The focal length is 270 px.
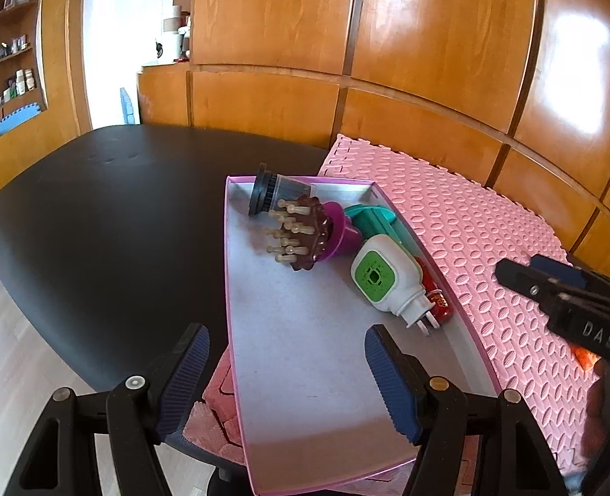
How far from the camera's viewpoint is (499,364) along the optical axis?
0.202 meters

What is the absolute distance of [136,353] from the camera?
192mm

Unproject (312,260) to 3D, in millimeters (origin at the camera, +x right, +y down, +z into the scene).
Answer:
(6, 10, 223)

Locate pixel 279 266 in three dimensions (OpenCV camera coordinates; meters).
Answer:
(-0.023, 0.017, 0.247)

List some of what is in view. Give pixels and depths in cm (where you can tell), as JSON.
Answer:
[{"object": "black table", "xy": [101, 219], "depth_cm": 31.7}, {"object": "red can", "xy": [435, 295], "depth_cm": 21.7}, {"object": "dark cup", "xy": [275, 193]}, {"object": "pink-rimmed tray", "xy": [311, 371], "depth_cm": 17.9}]

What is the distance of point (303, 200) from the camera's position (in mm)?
226

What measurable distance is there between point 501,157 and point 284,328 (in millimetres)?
602

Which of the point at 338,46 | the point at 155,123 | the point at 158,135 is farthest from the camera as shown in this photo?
the point at 155,123

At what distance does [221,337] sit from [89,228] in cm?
27.1

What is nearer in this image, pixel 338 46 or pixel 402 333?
pixel 402 333

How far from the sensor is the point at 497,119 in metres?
0.430

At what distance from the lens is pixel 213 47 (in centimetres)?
49.2

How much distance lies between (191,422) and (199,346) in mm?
91

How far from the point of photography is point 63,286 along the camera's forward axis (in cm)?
22.5

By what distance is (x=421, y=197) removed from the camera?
1.340 ft

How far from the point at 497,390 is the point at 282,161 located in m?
0.468

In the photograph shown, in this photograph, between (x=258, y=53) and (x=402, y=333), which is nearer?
(x=402, y=333)

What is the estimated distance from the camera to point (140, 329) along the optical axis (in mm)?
209
